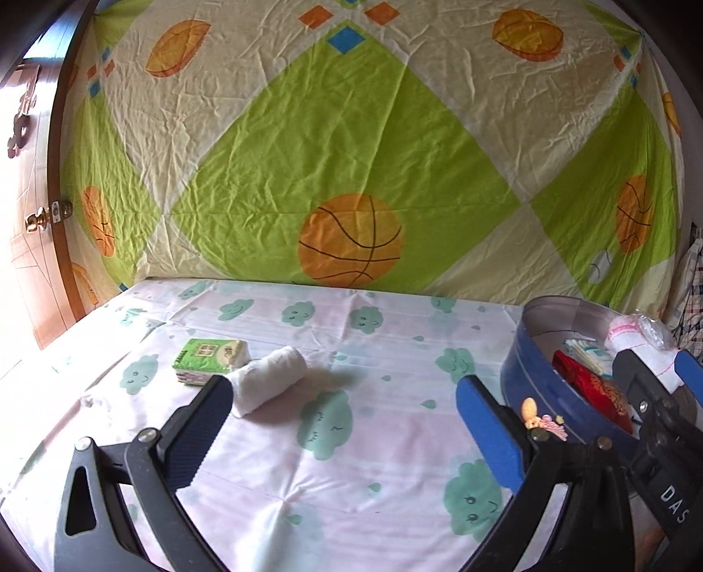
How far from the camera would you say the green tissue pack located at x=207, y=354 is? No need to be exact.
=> The depth is 23 cm.
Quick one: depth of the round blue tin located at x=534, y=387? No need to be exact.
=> It's 16 cm away.
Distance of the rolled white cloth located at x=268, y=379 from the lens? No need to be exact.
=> 21 cm from the camera.
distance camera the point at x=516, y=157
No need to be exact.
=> About 27 cm from the camera.
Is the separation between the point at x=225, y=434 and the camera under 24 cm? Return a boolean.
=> true
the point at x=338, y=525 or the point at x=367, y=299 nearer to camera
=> The point at x=338, y=525.
